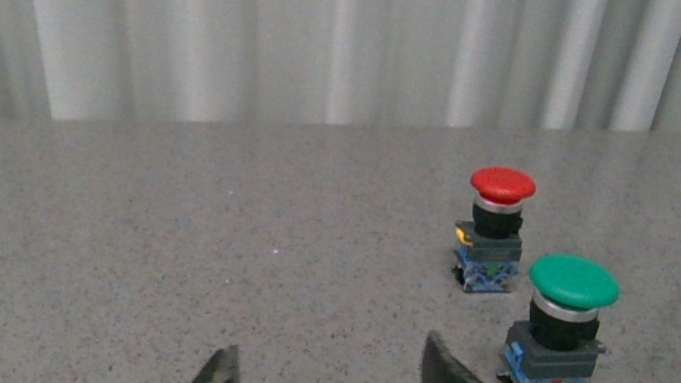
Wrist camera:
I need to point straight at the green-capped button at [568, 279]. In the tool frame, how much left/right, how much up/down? Move 5.0 inches right and 3.2 inches down.
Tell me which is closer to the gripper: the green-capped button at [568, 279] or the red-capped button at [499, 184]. The green-capped button is the nearer one.
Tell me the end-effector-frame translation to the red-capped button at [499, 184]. It's 5.1 inches right, 3.2 inches down and 9.5 inches forward.
